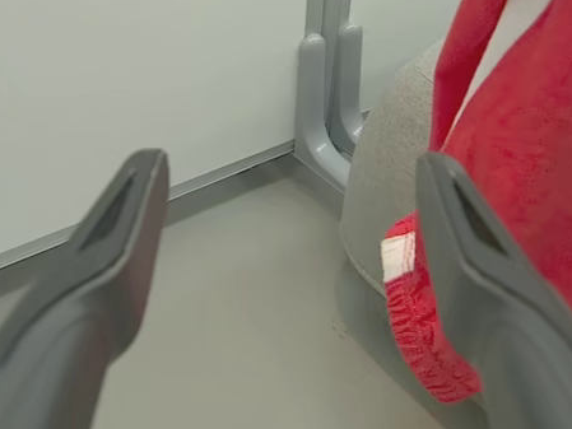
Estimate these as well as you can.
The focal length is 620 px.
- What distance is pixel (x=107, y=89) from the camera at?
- 27.6 in
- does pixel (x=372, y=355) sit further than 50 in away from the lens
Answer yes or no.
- no
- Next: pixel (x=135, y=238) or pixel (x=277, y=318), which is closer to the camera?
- pixel (x=135, y=238)
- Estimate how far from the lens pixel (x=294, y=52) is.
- 33.1 in
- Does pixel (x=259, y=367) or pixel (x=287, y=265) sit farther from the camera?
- pixel (x=287, y=265)
